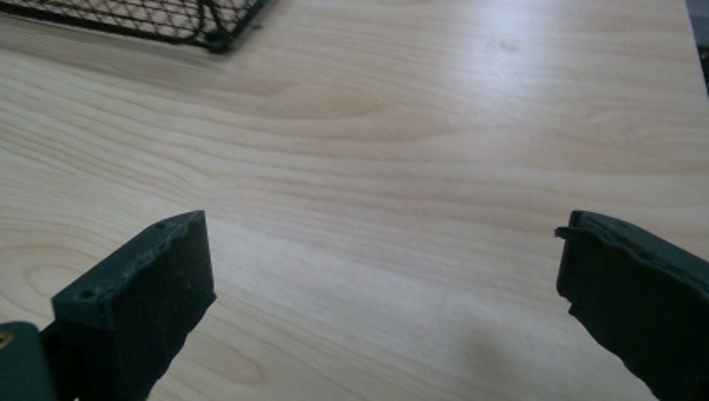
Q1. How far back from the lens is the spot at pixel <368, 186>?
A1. In this image, the depth of the spot at pixel <368, 186> is roughly 15.6 cm.

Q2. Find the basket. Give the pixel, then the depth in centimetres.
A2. <213, 32>, 20.6 cm

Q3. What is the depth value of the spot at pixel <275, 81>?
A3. The spot at pixel <275, 81> lies at roughly 19.4 cm from the camera.

